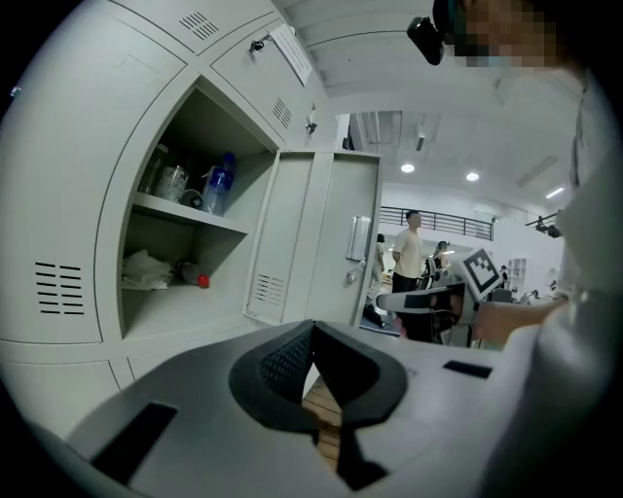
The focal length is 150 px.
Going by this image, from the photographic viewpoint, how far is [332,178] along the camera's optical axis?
0.318 meters

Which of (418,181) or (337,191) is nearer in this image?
(337,191)

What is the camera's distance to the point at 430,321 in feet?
0.627

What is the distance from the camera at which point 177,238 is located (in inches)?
17.05

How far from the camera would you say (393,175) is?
540.8 cm

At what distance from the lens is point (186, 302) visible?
0.279m

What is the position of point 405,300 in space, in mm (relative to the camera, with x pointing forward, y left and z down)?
(187, -135, 75)

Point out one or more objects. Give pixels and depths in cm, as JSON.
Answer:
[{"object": "leaves", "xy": [321, 243], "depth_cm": 31.1}]

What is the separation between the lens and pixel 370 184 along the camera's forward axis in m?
0.302

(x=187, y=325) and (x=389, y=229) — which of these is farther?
(x=389, y=229)

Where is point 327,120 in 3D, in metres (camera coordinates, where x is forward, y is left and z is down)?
(0.551, -0.069, -0.594)

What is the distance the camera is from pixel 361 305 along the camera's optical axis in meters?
0.275

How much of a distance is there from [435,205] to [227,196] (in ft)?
22.957

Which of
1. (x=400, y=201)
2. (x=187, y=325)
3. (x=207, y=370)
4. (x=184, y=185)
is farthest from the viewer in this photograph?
(x=400, y=201)

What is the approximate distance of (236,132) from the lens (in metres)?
0.282

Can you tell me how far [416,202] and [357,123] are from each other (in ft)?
13.095

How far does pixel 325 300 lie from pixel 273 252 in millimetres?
158

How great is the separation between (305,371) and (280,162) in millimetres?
413
